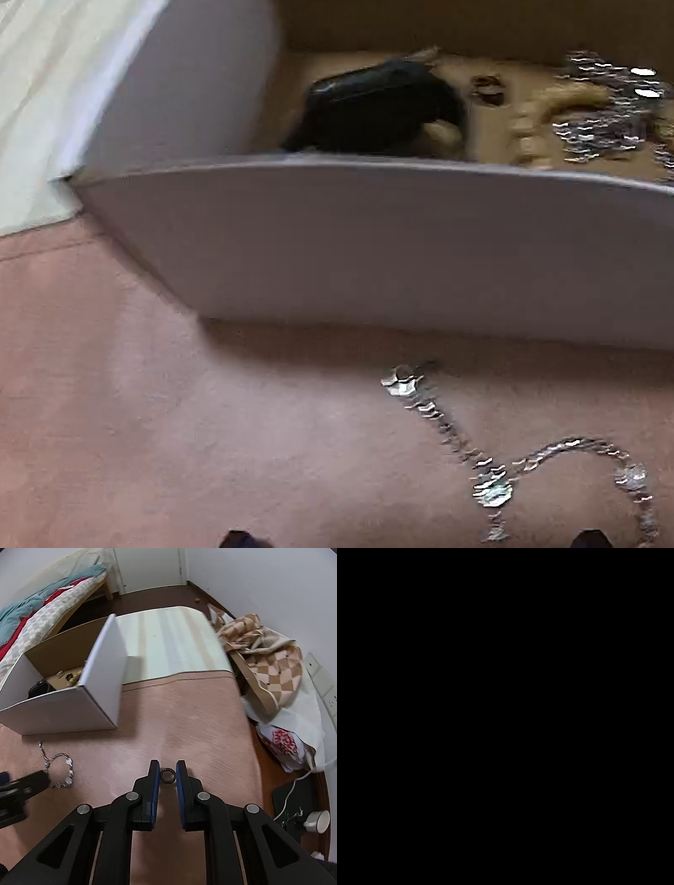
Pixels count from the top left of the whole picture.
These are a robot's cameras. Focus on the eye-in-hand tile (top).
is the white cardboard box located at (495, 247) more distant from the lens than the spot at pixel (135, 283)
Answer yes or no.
no

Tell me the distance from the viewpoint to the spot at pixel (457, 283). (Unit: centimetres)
approximately 10.5 centimetres

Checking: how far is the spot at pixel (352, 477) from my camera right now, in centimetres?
approximately 12.0 centimetres

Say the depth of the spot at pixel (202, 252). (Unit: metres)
approximately 0.104 metres

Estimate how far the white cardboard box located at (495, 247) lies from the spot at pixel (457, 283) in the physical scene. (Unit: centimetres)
approximately 1.7 centimetres

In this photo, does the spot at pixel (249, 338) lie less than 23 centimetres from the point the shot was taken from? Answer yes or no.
yes

